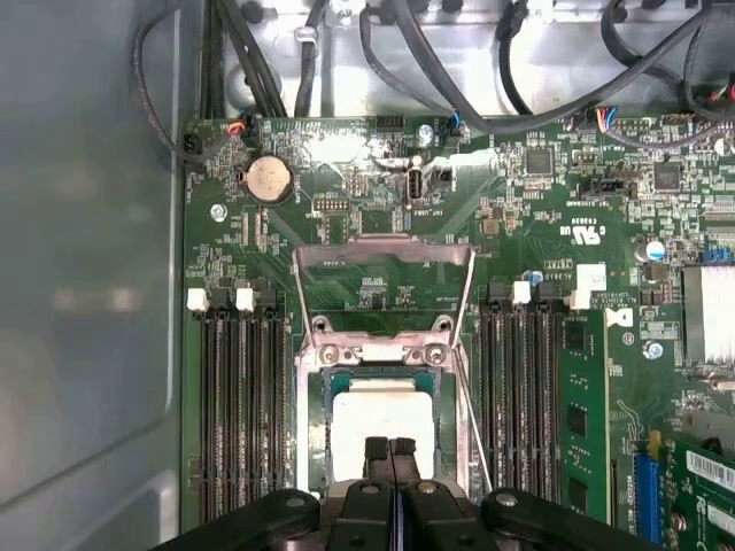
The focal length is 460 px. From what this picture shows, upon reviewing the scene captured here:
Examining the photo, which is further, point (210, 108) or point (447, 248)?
point (210, 108)

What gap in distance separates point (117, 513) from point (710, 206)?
0.273 meters

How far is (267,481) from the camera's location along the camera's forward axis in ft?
0.654

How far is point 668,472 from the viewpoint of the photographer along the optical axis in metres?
0.181

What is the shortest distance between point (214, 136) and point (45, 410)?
0.444 ft

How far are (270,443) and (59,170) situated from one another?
134mm

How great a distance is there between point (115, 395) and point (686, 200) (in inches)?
9.80

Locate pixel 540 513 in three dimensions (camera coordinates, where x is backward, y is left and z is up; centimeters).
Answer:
(-10.0, -3.9, -5.2)

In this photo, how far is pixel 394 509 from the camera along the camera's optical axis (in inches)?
4.29

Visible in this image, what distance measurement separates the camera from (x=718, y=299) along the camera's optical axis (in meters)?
0.191

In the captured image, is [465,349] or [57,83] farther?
[465,349]

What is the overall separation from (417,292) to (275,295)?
6.3 cm

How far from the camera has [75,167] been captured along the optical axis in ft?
0.436

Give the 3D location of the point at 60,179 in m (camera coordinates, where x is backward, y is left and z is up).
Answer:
(-0.125, 0.085, 0.028)

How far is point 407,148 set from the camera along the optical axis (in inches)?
8.19

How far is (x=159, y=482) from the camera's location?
189 millimetres

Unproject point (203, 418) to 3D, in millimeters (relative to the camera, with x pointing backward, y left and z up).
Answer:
(-201, 71, -61)

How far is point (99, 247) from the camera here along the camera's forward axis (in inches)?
5.76

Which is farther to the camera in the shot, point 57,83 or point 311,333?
point 311,333

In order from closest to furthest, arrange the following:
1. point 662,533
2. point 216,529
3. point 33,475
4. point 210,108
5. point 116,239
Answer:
1. point 216,529
2. point 33,475
3. point 116,239
4. point 662,533
5. point 210,108

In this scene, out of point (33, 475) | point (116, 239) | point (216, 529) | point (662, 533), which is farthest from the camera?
point (662, 533)

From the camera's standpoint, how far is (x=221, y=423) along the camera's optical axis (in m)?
0.201

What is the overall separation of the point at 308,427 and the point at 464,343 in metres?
0.078
